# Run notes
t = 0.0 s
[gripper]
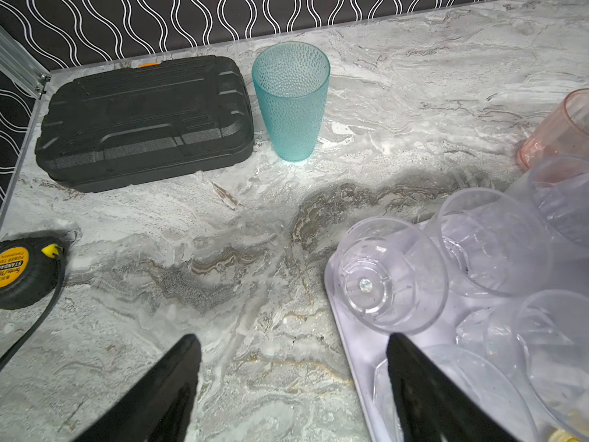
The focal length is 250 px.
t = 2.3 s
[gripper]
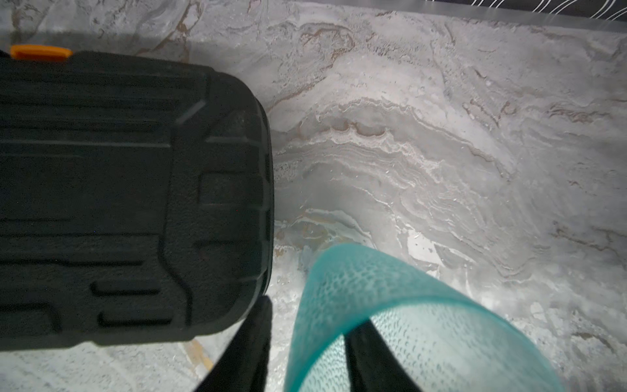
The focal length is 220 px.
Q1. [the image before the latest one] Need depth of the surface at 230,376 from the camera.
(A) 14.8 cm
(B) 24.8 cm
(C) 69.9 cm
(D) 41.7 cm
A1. (B)

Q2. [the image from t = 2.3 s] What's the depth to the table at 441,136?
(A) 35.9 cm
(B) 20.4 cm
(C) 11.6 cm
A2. (B)

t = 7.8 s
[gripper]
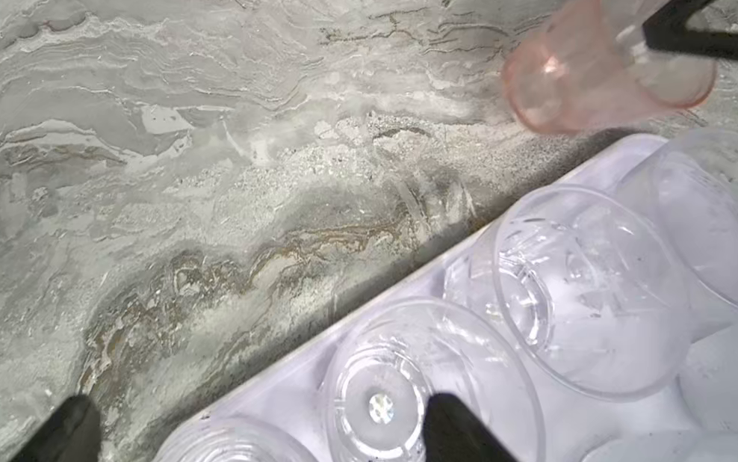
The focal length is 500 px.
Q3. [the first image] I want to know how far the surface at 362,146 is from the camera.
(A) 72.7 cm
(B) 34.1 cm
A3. (B)

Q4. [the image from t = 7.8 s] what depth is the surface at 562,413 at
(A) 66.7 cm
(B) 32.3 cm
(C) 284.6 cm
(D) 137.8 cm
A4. (B)

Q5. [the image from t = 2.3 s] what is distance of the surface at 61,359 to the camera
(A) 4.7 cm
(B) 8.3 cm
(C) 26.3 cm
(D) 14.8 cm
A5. (D)

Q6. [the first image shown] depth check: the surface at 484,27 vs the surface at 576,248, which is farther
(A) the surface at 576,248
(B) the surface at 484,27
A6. (B)

